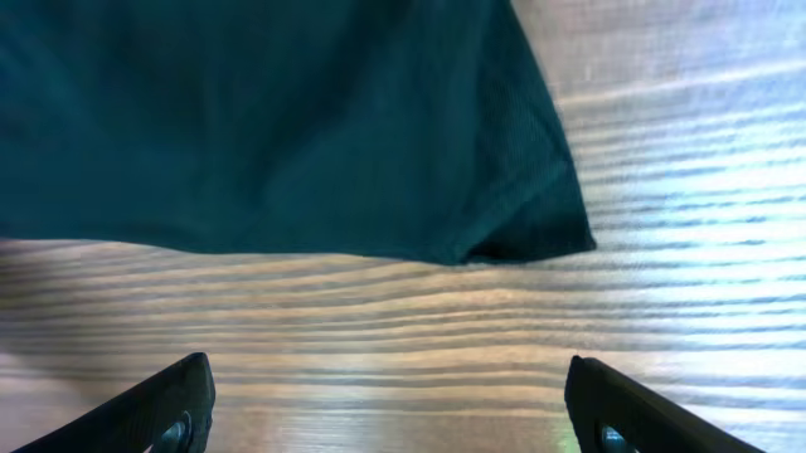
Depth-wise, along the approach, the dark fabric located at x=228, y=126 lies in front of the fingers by 8 cm.
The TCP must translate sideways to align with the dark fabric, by 6 cm to the left.
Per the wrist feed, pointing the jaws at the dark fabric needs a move up.
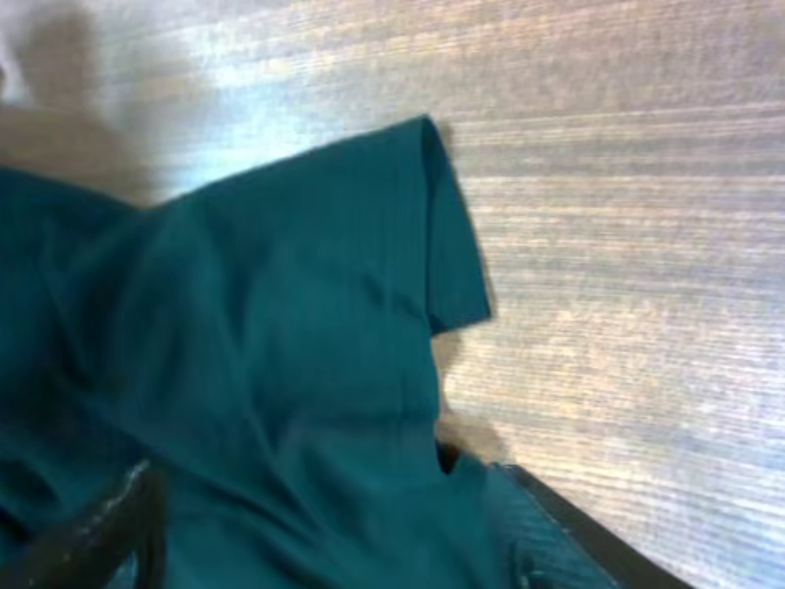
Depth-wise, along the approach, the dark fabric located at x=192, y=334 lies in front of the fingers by 16 cm.
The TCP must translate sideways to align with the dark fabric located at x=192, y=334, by 7 cm to the left.
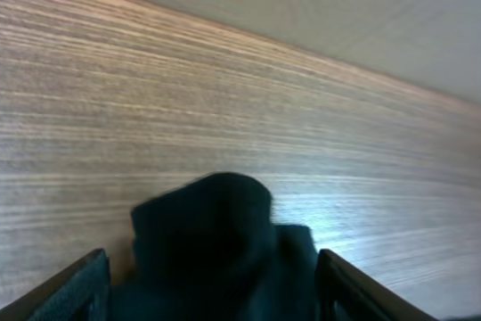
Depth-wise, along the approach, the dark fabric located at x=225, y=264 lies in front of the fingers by 3 cm.
